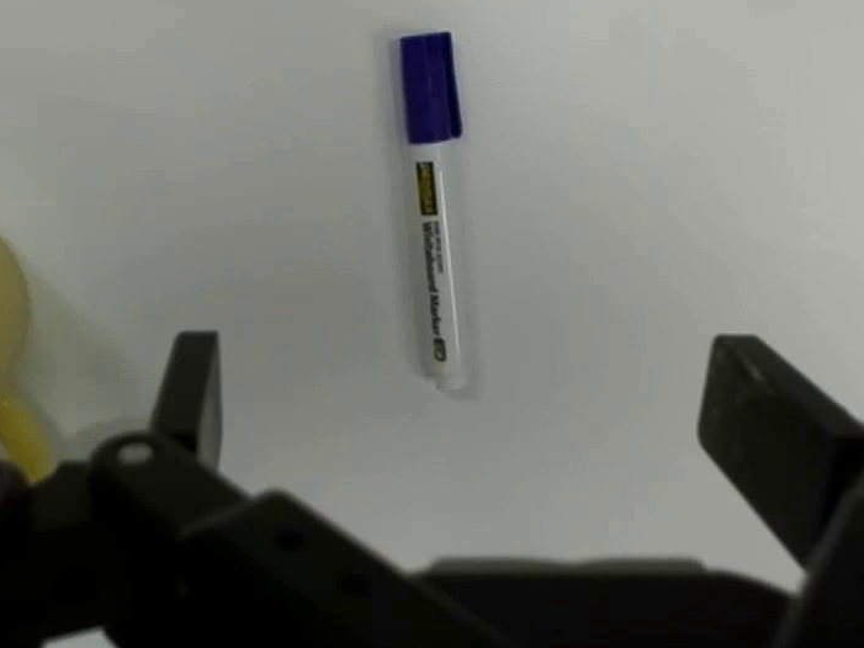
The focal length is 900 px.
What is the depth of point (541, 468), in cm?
35.9
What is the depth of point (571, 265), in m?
0.339
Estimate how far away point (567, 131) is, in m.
0.327
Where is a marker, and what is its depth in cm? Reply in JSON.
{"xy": [433, 111], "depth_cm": 31.3}
